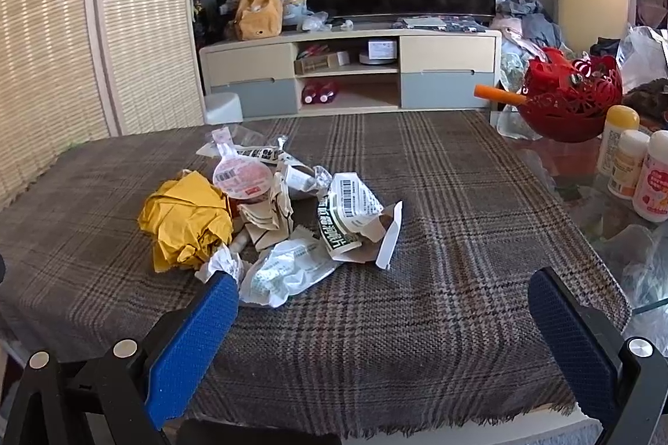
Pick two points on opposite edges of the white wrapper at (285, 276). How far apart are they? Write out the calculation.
Real size ≈ 4.5 cm
Edges: (266, 251), (298, 293)
Size in pixels = sqrt((298 - 266)^2 + (293 - 251)^2) = 53 px
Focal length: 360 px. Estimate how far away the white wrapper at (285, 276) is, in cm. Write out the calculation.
Distance = focal length * real size / size in pixels = 360 * 4.5 / 53 = 30.6 cm
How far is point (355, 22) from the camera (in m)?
1.864
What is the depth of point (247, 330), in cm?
25.4
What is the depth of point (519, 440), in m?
0.427
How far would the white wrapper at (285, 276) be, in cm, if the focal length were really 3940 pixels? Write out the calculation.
Distance = focal length * real size / size in pixels = 3940 * 4.5 / 53 = 334.5 cm
